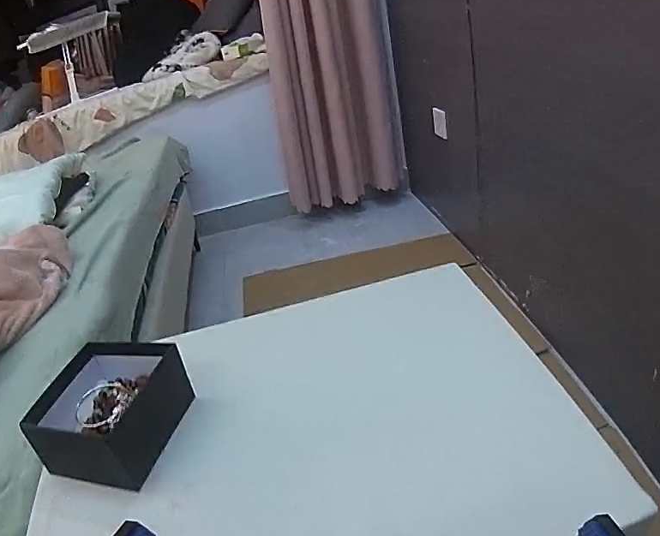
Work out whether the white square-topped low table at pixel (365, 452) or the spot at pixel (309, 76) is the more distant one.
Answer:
The spot at pixel (309, 76)
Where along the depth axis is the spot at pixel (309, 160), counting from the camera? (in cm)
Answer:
187cm
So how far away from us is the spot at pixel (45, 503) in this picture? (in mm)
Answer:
362mm
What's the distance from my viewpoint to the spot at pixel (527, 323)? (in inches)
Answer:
47in
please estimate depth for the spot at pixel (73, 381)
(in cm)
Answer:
43cm
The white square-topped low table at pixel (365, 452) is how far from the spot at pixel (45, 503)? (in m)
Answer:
0.27m
